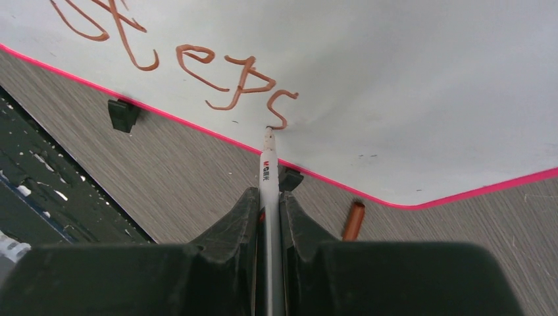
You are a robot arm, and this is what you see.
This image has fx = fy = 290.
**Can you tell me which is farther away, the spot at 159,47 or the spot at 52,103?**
The spot at 52,103

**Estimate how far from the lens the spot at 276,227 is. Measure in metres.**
0.115 metres

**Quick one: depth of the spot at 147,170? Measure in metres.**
0.258 metres

